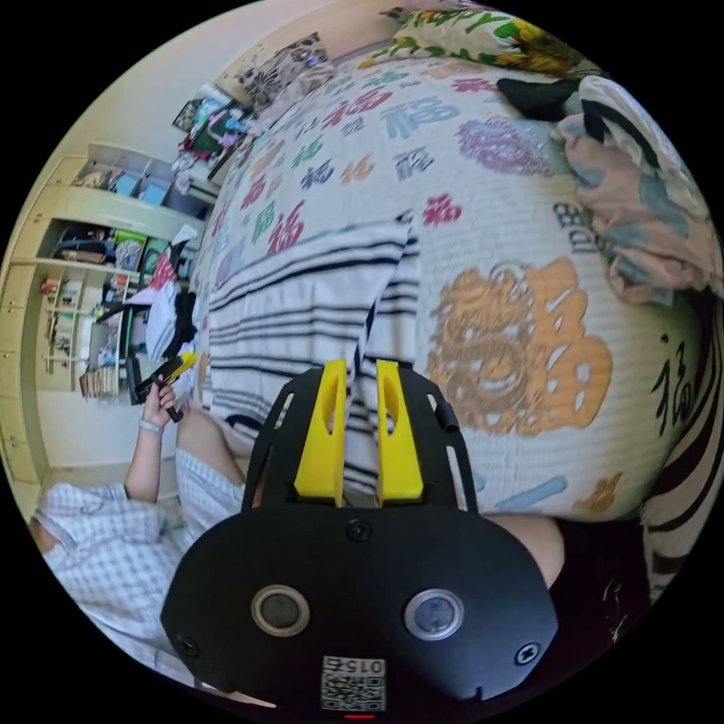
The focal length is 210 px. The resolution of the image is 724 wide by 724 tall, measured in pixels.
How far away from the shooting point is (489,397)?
7.40 inches

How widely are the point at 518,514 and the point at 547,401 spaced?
0.448 feet

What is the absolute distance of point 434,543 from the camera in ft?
0.133

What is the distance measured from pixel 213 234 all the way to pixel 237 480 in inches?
39.93

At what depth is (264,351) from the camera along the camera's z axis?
1.161 ft

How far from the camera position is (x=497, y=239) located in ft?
0.589

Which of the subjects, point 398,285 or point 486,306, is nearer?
point 486,306

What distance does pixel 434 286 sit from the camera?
8.68 inches

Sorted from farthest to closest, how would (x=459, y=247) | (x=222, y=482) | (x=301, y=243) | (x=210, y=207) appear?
(x=210, y=207) > (x=222, y=482) > (x=301, y=243) > (x=459, y=247)

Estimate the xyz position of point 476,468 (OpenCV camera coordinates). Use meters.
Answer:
(0.120, 0.106, 0.189)

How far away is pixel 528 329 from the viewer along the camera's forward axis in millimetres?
168

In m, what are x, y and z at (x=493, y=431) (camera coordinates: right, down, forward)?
(0.132, 0.064, 0.184)

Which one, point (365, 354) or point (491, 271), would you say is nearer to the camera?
point (491, 271)

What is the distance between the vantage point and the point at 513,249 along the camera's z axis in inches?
6.75

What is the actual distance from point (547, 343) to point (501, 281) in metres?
0.078

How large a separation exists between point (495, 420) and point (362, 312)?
196 mm

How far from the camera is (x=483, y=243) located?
0.188 meters

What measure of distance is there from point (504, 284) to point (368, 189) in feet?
0.847

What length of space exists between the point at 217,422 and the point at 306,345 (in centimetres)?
50.1

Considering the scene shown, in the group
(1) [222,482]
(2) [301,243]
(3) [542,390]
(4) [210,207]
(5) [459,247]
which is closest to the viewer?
(3) [542,390]

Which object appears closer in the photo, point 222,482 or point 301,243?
point 301,243

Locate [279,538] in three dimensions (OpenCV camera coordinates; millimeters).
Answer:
(-22, 44, 41)

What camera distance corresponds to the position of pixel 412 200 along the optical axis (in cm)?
23.2
